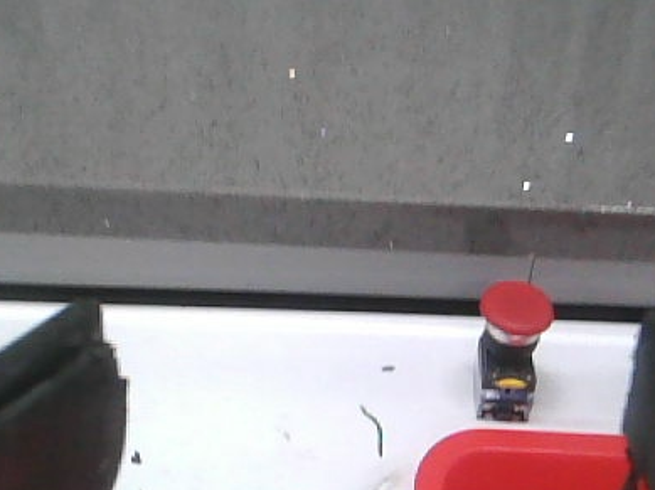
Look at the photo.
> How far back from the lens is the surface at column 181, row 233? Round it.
50 centimetres
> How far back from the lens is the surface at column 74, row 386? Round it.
10 centimetres
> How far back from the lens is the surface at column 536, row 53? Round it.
63 centimetres
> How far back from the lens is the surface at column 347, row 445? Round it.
46 centimetres
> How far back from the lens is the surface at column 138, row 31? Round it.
65 centimetres
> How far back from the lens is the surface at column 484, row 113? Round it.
55 centimetres
